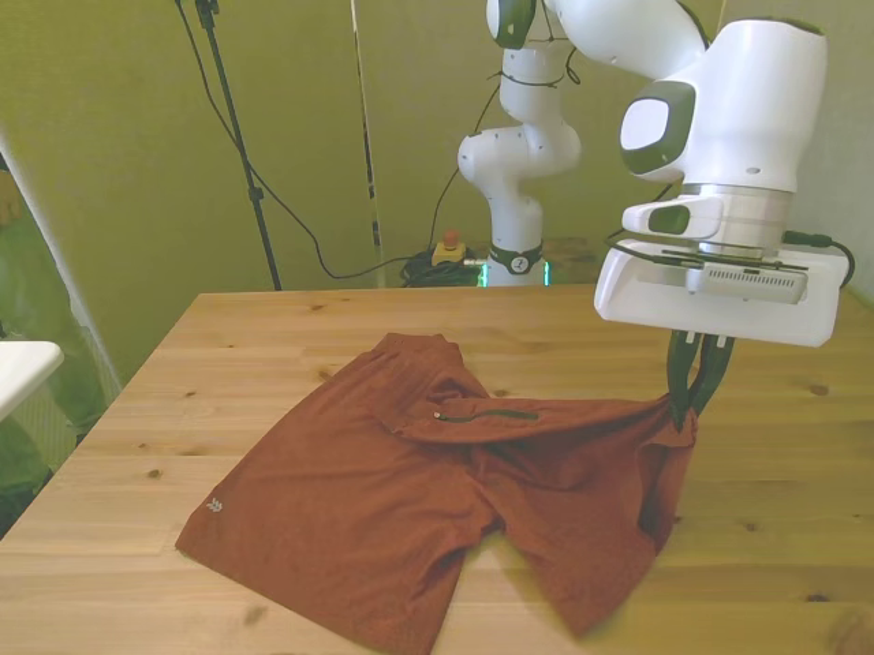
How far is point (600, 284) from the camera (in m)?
0.477
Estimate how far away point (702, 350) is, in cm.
48.3
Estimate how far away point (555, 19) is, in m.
0.747
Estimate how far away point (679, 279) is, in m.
0.462
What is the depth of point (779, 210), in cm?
41.8
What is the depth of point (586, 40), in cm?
62.9
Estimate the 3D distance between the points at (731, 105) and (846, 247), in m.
0.160
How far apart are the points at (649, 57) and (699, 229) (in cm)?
30.4
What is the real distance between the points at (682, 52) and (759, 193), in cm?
28.1
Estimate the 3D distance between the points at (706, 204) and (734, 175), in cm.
2.8
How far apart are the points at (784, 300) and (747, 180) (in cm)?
11.2
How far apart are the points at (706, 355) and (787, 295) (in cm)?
8.0
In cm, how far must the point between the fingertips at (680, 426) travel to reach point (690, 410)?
2.2
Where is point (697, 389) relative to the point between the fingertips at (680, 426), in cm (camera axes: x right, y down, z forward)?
0.6, -3.7, -2.0
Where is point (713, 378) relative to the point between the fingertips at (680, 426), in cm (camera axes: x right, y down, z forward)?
1.8, -4.8, -2.5
